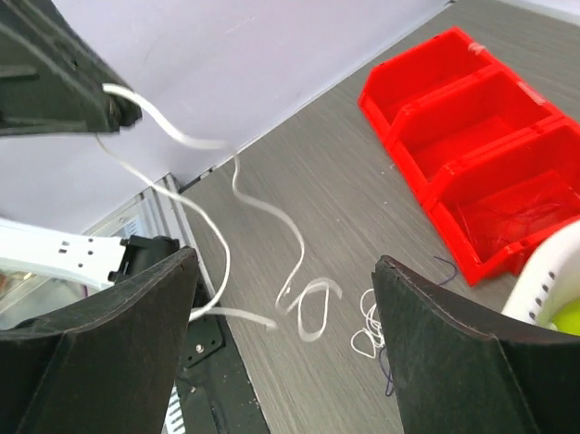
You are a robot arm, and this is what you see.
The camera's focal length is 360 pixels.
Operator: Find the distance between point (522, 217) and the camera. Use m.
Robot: Roughly 0.435 metres
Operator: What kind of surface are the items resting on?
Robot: A grey wood-look tabletop
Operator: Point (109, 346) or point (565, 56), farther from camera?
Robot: Point (565, 56)
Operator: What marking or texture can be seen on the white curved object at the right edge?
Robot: A row of small dark holes
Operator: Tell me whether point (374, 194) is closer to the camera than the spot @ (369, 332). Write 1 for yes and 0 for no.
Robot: 0
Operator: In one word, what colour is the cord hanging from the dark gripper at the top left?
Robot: White
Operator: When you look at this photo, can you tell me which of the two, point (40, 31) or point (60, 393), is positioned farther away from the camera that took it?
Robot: Point (40, 31)
